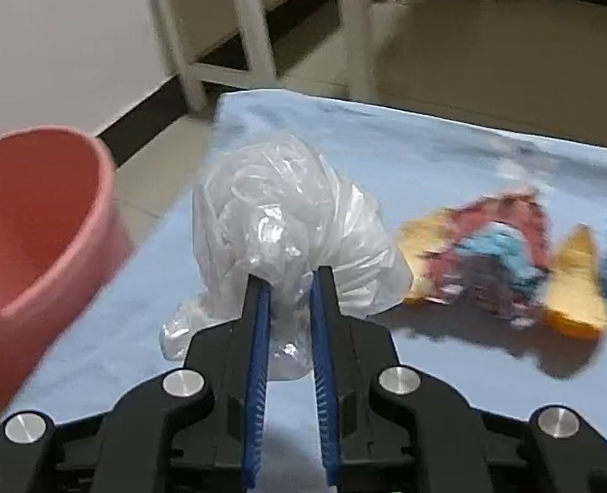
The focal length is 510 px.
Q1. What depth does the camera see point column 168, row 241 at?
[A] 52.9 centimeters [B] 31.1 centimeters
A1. [B]

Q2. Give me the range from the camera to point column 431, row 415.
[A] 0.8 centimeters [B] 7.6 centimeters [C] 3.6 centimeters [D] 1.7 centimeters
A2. [B]

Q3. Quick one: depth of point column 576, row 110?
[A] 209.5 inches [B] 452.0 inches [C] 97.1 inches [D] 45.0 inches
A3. [D]

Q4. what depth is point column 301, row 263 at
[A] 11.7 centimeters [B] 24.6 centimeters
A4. [A]

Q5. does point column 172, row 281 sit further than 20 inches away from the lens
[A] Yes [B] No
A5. [B]

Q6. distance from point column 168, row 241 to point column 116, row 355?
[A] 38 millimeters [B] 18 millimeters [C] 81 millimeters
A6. [C]

